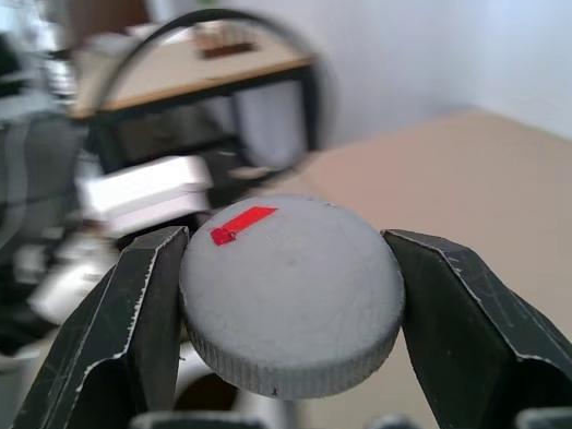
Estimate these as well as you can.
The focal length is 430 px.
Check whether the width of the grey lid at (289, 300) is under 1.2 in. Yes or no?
No

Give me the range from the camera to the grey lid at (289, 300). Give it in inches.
3.2 in

